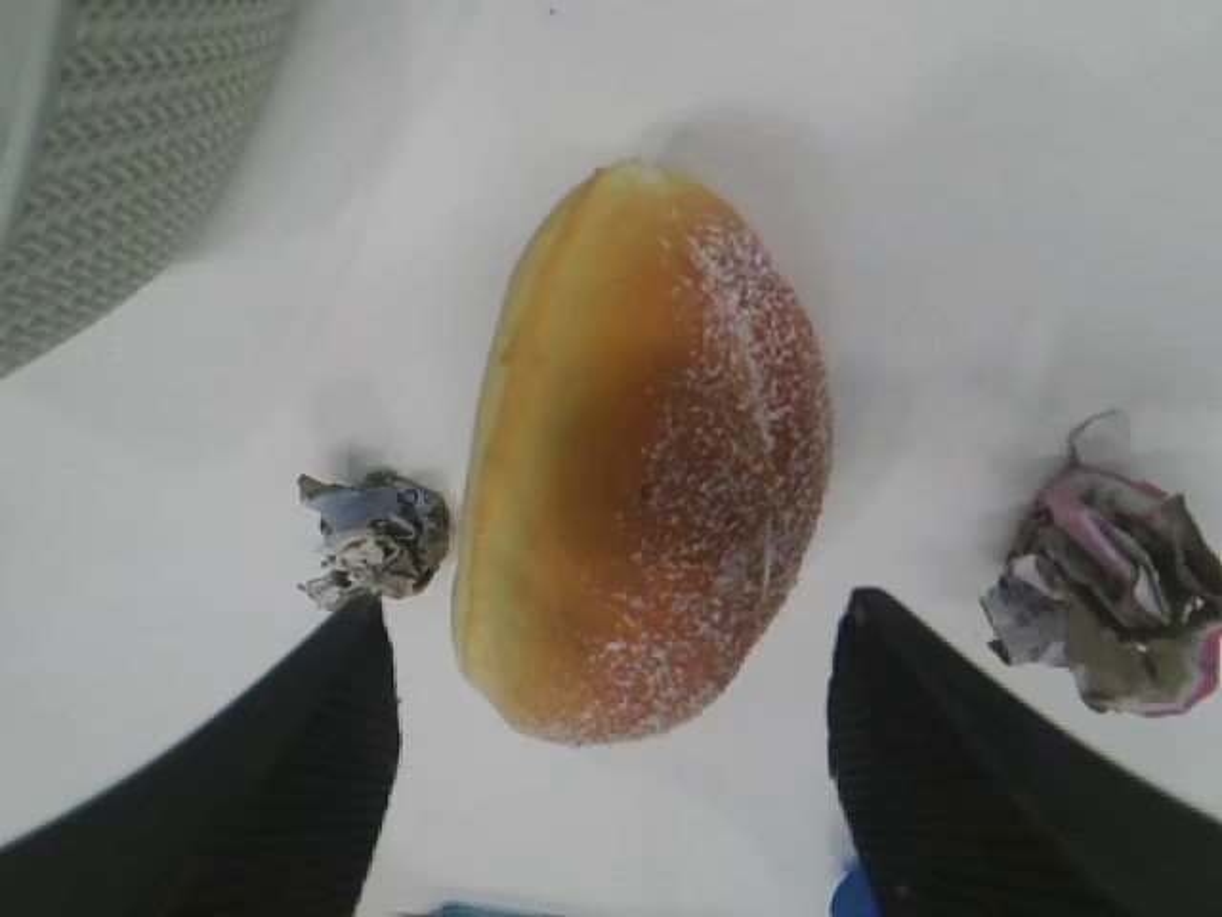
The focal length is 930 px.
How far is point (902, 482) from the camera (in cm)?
19.1
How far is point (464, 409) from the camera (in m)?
0.214
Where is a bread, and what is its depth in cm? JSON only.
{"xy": [646, 449], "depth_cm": 14.0}
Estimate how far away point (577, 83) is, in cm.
18.1
